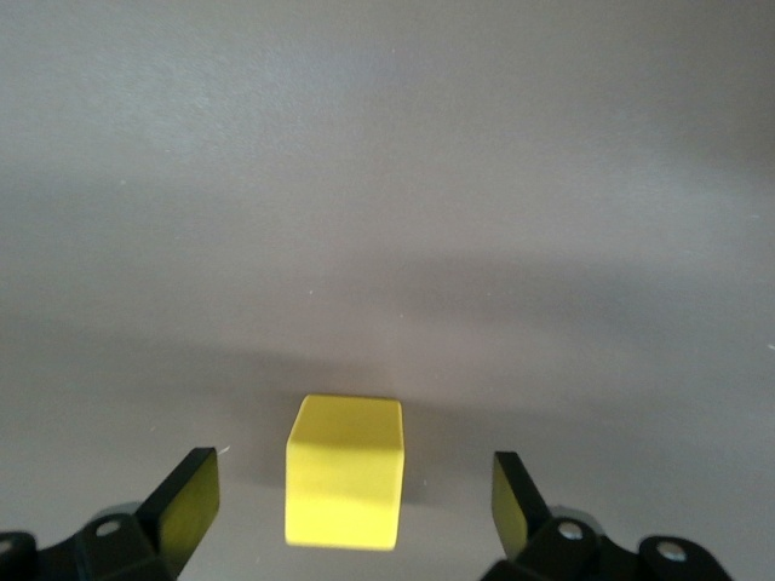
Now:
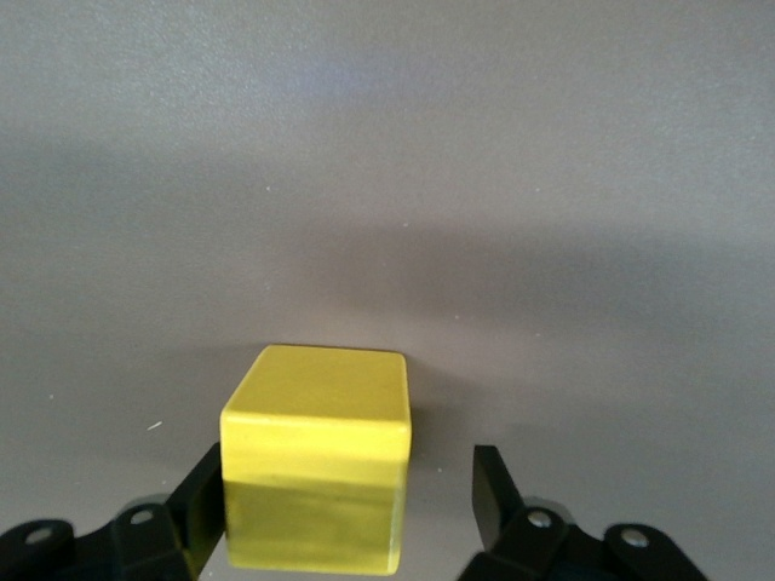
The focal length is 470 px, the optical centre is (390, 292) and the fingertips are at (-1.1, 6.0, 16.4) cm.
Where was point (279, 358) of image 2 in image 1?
[317, 403]
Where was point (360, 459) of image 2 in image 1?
[372, 474]
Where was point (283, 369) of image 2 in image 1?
[321, 412]
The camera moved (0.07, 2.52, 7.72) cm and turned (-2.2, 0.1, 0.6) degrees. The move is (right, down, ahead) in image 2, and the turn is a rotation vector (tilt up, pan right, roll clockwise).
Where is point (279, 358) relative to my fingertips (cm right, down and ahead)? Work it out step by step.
Same point in image 1: (317, 403)
Lens distortion: small
Corrected for the turn = (317, 403) rotated by (2.2, -0.1, -0.6) degrees = (318, 385)
Shift in x = 318 - 279 = 39 px
Pixels from centre = 318 - 390 = -72 px
Depth = (focal length * move right - pixels from centre * move ahead) / shift = (470 * 0.07 - (-72) * 7.72) / 39 = (32.9 - (-555.84)) / 39 = 588.74 / 39 = 15.1 cm
Right of the camera = (x - centre x) * depth / focal length = (279 - 390) * 15.1 / 470 = -3.6 cm
Down from the camera = (y - centre y) * depth / focal length = (358 - 292) * 15.1 / 470 = 2.1 cm
From the fingertips = (right, down, depth) - fingertips = (-3.6, 2.1, 15.1) - (-1.1, 6.0, 16.4) = (-2.5, -3.9, -1.3) cm
Would closing now pinch that exact spot? no
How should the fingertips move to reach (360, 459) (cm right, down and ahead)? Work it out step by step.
Same point in image 1: (372, 474)
Lens distortion: small
Corrected for the turn = (372, 474) rotated by (2.2, -0.1, -0.6) degrees = (373, 454)
Shift in x = 373 - 360 = 13 px
Pixels from centre = 373 - 390 = -17 px
Depth = (focal length * move right - pixels from centre * move ahead) / shift = (470 * 0.07 - (-17) * 7.72) / 13 = (32.9 - (-131.24)) / 13 = 164.14 / 13 = 12.6 cm
Right of the camera = (x - centre x) * depth / focal length = (360 - 390) * 12.6 / 470 = -0.8 cm
Down from the camera = (y - centre y) * depth / focal length = (459 - 292) * 12.6 / 470 = 4.5 cm
From the fingertips = (right, down, depth) - fingertips = (-0.8, 4.5, 12.6) - (-1.1, 6.0, 16.4) = (0.3, -1.5, -3.8) cm
Would closing now pinch that exact spot? no
